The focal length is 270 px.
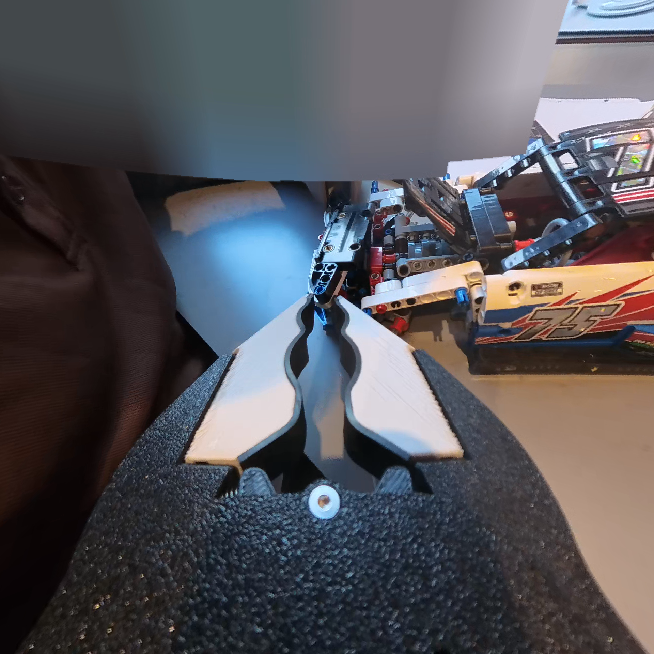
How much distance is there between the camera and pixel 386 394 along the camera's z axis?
0.262ft

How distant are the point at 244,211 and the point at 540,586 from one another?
0.330 meters

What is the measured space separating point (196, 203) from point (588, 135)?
35.0 cm

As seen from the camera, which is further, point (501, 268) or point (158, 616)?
point (501, 268)

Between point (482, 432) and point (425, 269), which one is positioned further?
point (425, 269)

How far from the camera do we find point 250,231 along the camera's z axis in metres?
0.275

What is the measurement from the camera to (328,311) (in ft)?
0.547

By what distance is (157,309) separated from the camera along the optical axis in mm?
186

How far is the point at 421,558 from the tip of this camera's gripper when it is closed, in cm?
12.1

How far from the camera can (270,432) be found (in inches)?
2.71

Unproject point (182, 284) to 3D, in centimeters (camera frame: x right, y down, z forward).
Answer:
(-13.2, -3.9, 25.1)

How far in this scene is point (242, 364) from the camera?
0.091 meters

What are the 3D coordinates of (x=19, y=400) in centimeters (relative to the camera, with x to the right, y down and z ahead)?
(-12.5, 3.0, 11.2)

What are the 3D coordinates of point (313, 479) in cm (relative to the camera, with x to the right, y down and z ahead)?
(-0.7, 7.8, 14.1)

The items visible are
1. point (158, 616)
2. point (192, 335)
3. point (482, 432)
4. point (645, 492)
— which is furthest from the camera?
point (192, 335)

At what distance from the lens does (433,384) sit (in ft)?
0.274

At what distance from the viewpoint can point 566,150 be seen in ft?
0.449

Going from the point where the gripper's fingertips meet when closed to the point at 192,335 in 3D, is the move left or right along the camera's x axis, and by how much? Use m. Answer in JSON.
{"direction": "left", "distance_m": 0.106}

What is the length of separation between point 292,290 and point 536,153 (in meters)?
0.169

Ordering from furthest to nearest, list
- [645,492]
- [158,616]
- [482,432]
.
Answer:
[645,492] > [482,432] > [158,616]

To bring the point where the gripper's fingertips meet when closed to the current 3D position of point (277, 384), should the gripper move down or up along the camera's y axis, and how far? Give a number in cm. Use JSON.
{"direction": "down", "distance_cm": 3.1}

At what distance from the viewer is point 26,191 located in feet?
0.444

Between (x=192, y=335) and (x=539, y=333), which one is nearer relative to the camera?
(x=539, y=333)

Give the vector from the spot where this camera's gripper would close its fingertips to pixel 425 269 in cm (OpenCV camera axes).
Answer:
(5.7, -1.9, 0.6)

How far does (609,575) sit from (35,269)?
0.273 m

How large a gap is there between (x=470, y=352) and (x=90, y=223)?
23.4 centimetres

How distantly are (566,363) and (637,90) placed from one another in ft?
1.110
